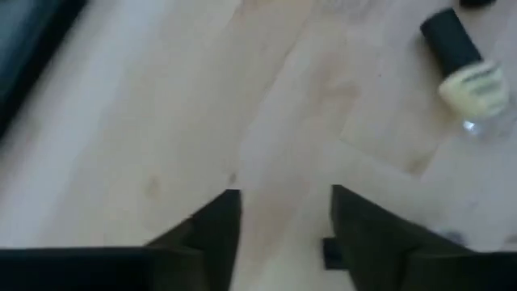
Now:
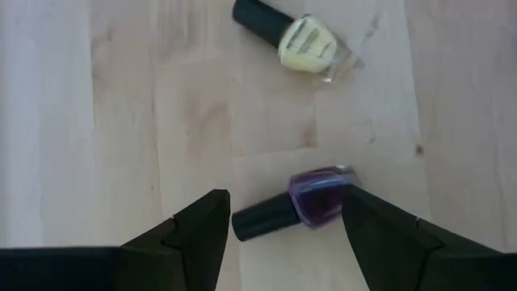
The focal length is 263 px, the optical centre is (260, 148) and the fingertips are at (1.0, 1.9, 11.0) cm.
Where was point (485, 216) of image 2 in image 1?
out of view
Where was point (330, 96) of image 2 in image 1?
[461, 145]
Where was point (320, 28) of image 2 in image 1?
[504, 84]
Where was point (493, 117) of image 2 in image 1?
out of view
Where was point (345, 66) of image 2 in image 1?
[494, 127]
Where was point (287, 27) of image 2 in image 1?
[473, 63]
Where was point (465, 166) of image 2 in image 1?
out of view
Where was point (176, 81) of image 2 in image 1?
[325, 42]
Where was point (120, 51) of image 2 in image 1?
out of view
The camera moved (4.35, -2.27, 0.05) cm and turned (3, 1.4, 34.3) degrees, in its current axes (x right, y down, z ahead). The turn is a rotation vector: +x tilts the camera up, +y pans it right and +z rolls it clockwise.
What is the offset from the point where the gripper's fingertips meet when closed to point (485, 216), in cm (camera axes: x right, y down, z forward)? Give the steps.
In image 1: out of view, so can't triangulate
Estimated depth ~ 10.9 cm
Right of the camera ~ 9.5 cm
Down from the camera ~ 2.9 cm
From the fingertips = (right, down, depth) - fingertips = (9.5, 2.9, 10.9) - (1.0, 1.9, 11.0) = (8.5, 1.0, -0.1) cm
Between the fingers? no
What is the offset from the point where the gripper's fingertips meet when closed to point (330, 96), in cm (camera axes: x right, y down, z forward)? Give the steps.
In image 1: (461, 145)
Lens distortion: small
With the camera's turn undone = (461, 145) rotated by (-3, -1.4, -34.3) degrees = (418, 50)
Shift in x = 418 - 330 = 88 px
Pixels from centre = 418 - 260 = 158 px
Depth = (focal length * move right - pixels from centre * move ahead) / shift = (263 * 4.35 - 158 * 0.05) / 88 = (1144.05 - 7.9) / 88 = 1136.15 / 88 = 12.9 cm
Right of the camera = (x - centre x) * depth / focal length = (330 - 260) * 12.9 / 263 = 3.4 cm
Down from the camera = (y - centre y) * depth / focal length = (96 - 148) * 12.9 / 263 = -2.6 cm
From the fingertips = (right, down, depth) - fingertips = (3.4, -2.6, 12.9) - (1.0, 1.9, 11.0) = (2.4, -4.5, 1.9) cm
Between the fingers? no
